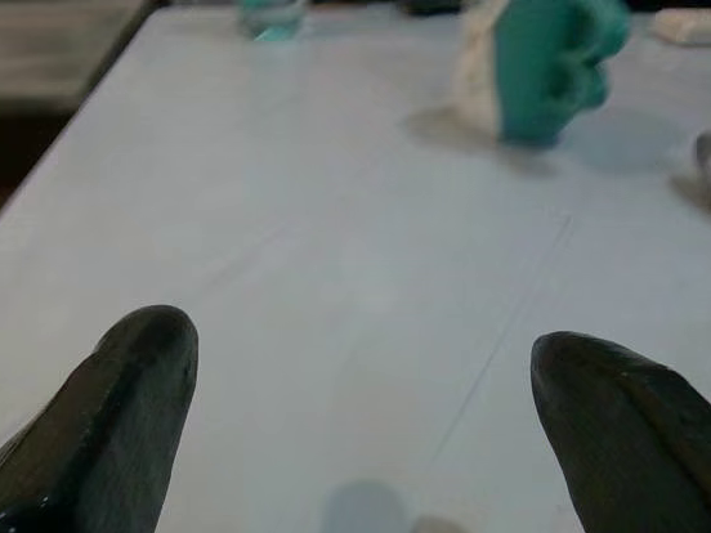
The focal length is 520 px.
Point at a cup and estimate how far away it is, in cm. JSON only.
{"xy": [544, 63], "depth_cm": 26.7}
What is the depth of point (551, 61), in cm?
26.5
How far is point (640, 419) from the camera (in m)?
0.07
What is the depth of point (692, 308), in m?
0.20
